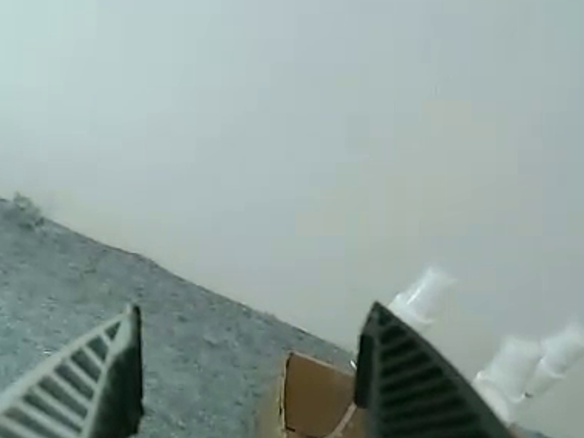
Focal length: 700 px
the pale wall at pixel (237,43) distance from viewpoint ... 52.7 centimetres
spatial distance the box at pixel (306,398) to the pale wall at pixel (237,43) ... 26.9 centimetres
depth to the box at pixel (306,398) ... 50.9 centimetres
the spot at pixel (144,255) distance from viewpoint ... 61.9 centimetres
the spot at pixel (203,338) observed depth ... 56.3 centimetres
the spot at pixel (317,373) camera depth ... 50.0 centimetres
depth to the spot at pixel (475,108) ... 52.3 centimetres
